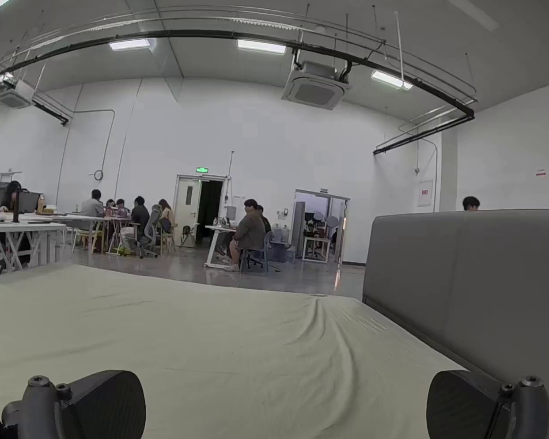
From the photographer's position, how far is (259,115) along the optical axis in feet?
23.986

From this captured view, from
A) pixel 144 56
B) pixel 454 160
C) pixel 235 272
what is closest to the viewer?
pixel 235 272

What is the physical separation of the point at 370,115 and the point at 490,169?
4.226 metres

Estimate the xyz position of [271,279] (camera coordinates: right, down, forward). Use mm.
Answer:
(-58, 1050, 4296)

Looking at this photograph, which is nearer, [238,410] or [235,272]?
[238,410]

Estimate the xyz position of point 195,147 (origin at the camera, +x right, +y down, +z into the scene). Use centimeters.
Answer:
(-231.3, -216.5, 706.6)

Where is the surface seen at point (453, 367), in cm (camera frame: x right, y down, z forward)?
(56.0, 44.4, 55.0)

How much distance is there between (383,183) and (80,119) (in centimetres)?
1046.8

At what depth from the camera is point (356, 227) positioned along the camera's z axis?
7.640m

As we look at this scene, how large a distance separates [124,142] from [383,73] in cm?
759.9

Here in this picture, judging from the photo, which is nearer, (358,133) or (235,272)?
(235,272)

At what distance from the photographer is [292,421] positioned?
0.363m

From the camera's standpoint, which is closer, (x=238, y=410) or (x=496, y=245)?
(x=238, y=410)

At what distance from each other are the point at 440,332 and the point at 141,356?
95.6 cm

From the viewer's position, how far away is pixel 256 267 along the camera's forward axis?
16.980 feet

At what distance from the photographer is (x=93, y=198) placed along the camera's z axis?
4258 millimetres

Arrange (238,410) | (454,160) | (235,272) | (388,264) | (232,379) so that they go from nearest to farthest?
(238,410) → (232,379) → (388,264) → (235,272) → (454,160)

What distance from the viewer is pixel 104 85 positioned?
663.9cm

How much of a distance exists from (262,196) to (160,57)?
186.74 inches

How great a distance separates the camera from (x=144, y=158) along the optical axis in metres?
6.843

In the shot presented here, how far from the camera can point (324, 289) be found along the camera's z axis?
13.437 ft

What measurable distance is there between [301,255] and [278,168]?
8.823ft

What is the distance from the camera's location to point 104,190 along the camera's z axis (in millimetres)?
6632
